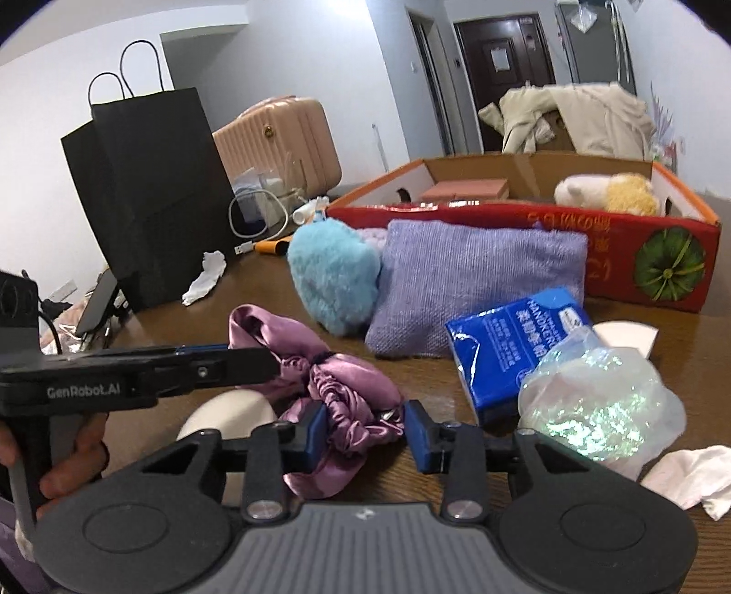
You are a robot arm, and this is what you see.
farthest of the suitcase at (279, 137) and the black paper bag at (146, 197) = suitcase
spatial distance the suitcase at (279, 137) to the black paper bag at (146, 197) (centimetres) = 30
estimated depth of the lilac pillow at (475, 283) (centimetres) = 19
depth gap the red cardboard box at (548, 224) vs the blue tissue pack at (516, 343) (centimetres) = 4
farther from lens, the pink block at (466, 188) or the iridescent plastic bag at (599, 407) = pink block
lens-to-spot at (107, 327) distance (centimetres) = 41
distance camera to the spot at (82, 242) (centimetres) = 179
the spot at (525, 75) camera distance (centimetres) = 309
